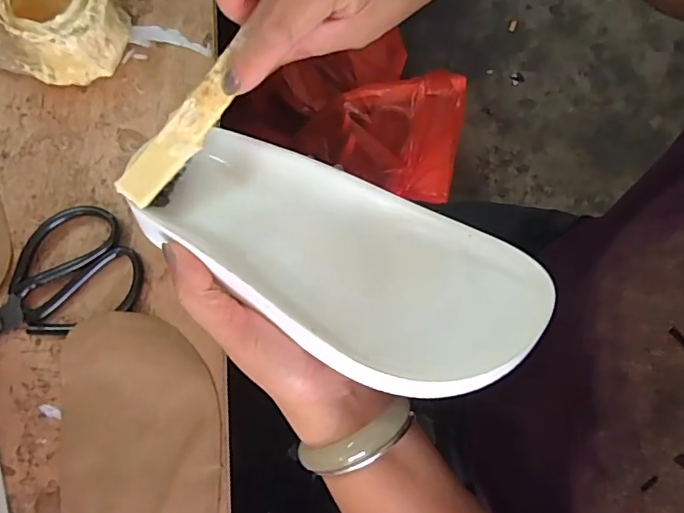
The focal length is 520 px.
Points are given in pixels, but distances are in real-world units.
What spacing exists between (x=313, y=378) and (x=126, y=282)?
18.9 centimetres

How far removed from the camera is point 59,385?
370 mm

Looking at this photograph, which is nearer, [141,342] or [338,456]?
[338,456]

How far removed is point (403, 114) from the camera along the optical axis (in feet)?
2.87

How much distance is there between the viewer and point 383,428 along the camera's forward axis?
280mm

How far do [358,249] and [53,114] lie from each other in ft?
0.97

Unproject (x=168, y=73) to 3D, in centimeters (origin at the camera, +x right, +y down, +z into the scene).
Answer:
(-13.9, -14.6, 41.6)

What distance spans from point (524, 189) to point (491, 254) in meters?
0.93

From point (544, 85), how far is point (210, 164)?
3.519 feet

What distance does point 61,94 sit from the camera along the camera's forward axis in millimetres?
413

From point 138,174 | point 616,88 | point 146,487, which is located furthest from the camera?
point 616,88

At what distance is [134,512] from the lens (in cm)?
35.0

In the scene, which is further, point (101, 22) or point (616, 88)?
point (616, 88)

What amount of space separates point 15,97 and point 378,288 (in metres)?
0.35

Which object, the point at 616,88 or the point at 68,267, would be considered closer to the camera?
the point at 68,267

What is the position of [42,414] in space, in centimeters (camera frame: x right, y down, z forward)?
(-21.1, 11.1, 36.7)

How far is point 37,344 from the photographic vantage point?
37.6 cm

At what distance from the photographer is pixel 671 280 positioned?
0.747 ft

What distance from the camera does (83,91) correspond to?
41.4 cm

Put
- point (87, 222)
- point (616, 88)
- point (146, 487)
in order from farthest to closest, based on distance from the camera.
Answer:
1. point (616, 88)
2. point (87, 222)
3. point (146, 487)

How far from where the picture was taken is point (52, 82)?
0.41 meters

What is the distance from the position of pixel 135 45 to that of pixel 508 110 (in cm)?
93.3

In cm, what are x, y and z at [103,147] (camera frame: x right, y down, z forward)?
(-18.6, -8.5, 40.6)
